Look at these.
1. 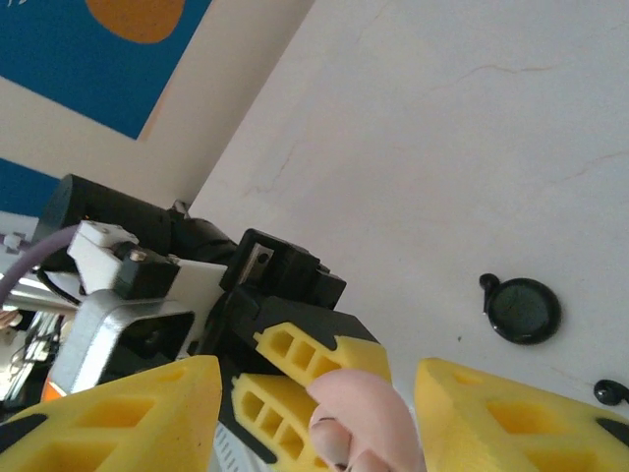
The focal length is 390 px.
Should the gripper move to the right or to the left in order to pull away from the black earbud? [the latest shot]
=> left
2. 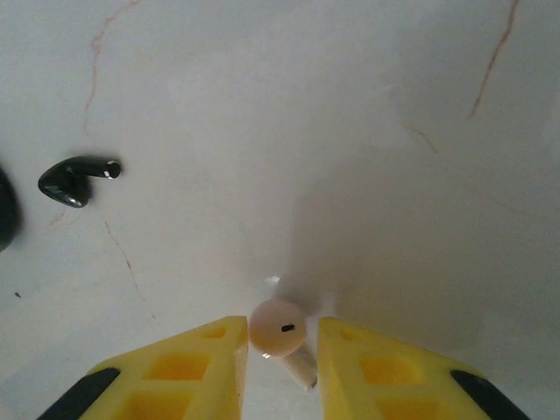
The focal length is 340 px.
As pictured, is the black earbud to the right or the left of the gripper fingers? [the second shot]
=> left
